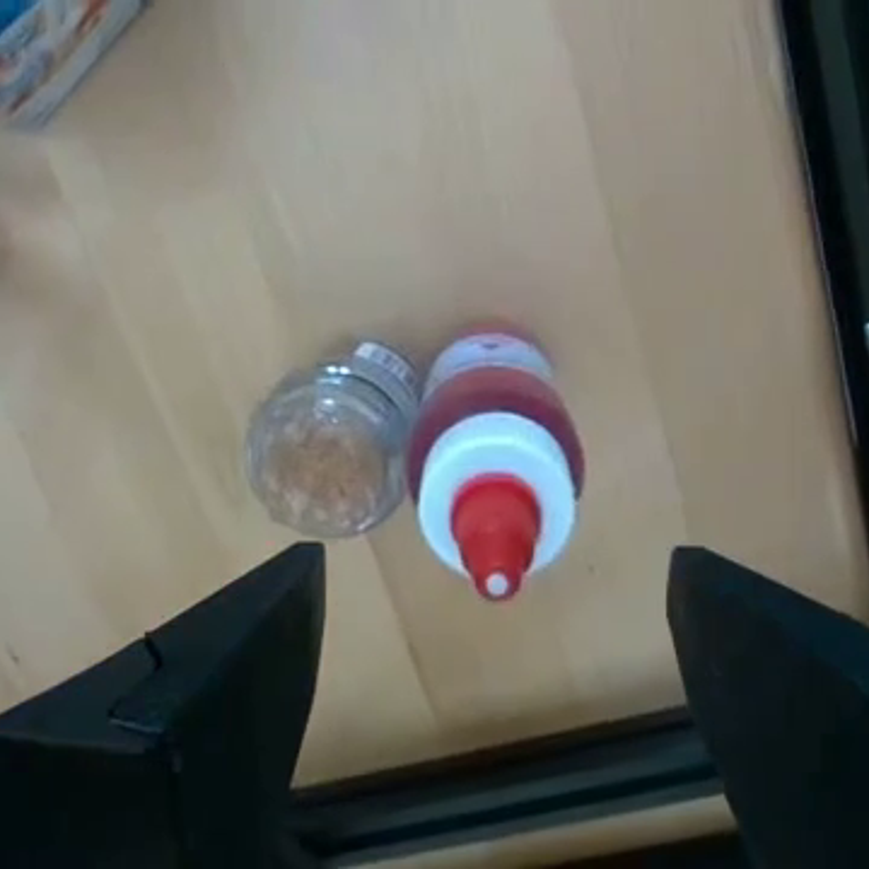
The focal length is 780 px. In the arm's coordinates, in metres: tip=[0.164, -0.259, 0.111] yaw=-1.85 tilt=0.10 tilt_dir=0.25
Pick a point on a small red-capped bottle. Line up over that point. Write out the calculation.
Small red-capped bottle: pixel (493, 457)
Spot straight below the gripper: (493, 559)
Gap right in the image ≈ 0.000 m
Gap up in the image ≈ 0.010 m
Image right, in the arm's axes = (cos(yaw), sin(yaw)) = (cos(-1.85), sin(-1.85)) = (-0.276, -0.961)
Image up, in the arm's axes = (-sin(yaw), cos(yaw)) = (0.961, -0.276)
Move = gap right * image right + gap up * image up = 0.000 * (-0.276, -0.961) + 0.010 * (0.961, -0.276) = (0.010, -0.003) m
Target = tip + move = (0.164, -0.259) + (0.010, -0.003) = (0.174, -0.262) m
Length of the move = sqrt(0.010^2 + (-0.003)^2) = 0.010 m
Already lined up (within 0.02 m)? 0.010 < 0.02, so yes
